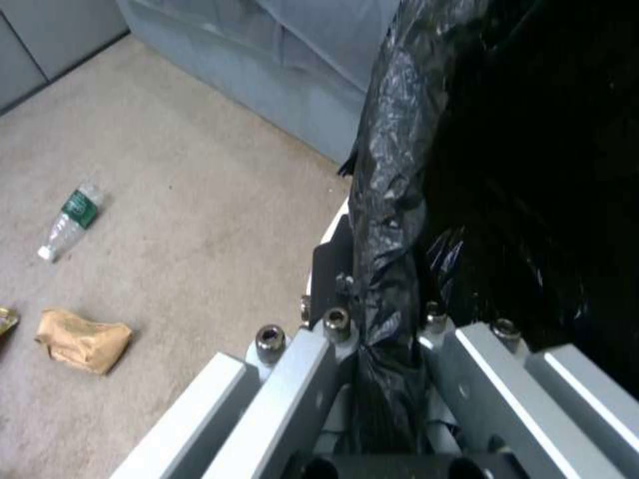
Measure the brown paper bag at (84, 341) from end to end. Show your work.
Physical size ≈ 16.8 cm
Edges: (38, 329), (122, 352)
Size in the image = √((122 − 38)² + (352 − 329)²) = 87 px
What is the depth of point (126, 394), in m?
0.559
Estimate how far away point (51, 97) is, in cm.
128.8
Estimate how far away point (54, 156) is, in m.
1.046
